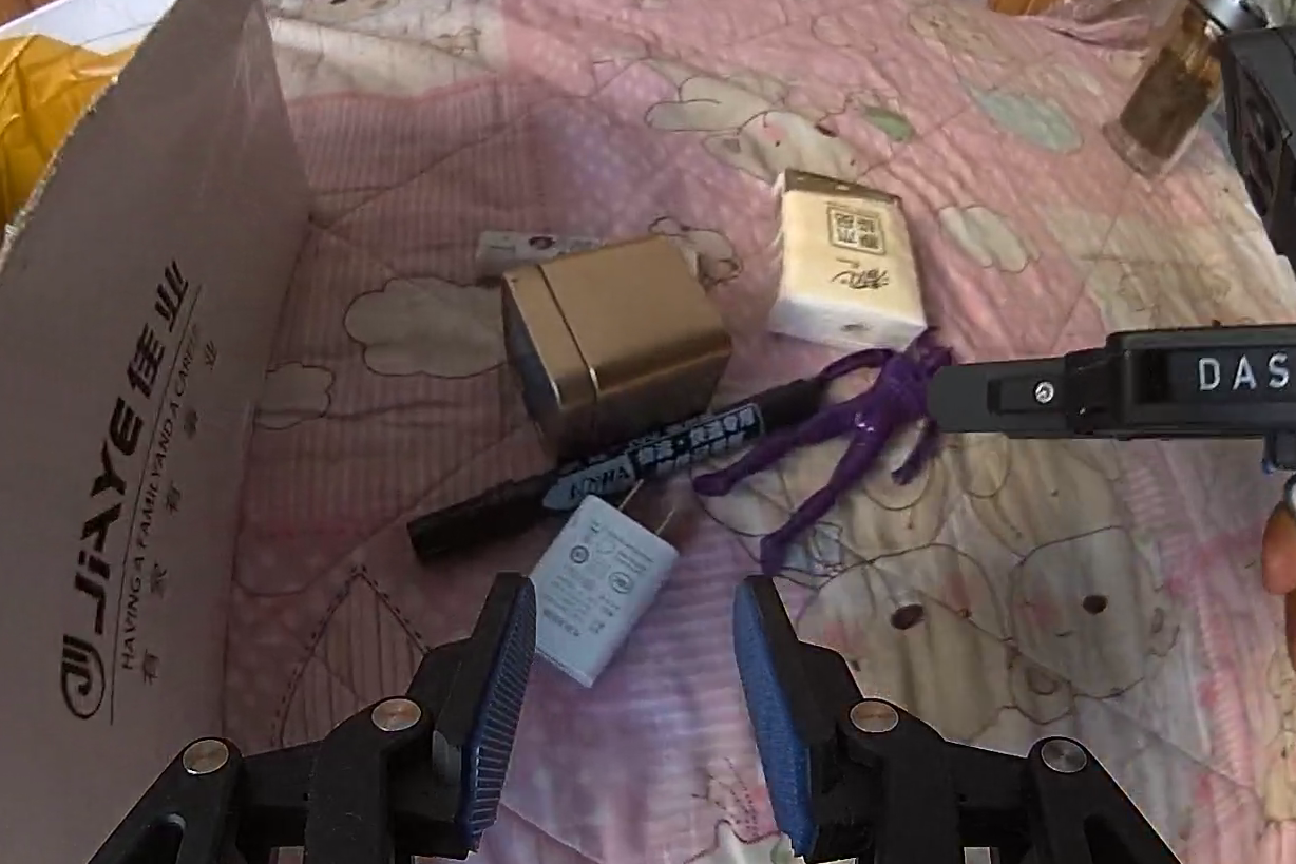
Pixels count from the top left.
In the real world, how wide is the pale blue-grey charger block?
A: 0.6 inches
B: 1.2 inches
B
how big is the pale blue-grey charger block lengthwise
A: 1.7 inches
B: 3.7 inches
A
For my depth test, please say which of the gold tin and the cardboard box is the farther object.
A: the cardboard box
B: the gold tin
B
